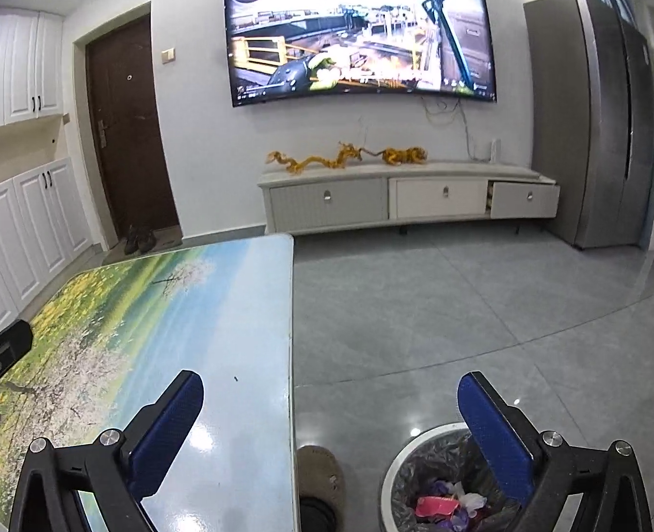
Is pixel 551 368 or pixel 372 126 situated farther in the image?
pixel 372 126

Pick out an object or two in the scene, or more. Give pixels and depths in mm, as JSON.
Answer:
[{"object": "white round trash bin", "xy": [390, 478], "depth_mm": 322}]

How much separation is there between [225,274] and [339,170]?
115.9 centimetres

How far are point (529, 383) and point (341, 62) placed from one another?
1.64 metres

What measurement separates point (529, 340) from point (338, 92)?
1450mm

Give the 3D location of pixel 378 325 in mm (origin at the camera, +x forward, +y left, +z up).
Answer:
(1018, -179, -207)

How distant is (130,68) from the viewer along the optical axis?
1660 millimetres

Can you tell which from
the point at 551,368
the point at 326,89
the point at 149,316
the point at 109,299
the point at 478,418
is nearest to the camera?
the point at 478,418

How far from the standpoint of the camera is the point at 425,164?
153.0 centimetres

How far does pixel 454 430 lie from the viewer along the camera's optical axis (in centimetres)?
37.2

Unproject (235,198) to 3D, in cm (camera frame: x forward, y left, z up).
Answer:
(169.7, 54.0, 40.7)

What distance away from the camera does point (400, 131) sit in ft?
5.20

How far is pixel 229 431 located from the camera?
0.707ft

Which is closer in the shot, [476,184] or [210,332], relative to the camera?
[210,332]

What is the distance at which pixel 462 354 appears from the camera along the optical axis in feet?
2.77

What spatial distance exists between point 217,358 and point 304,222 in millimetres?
1245

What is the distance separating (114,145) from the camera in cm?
195.3

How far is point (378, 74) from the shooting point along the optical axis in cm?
136.5
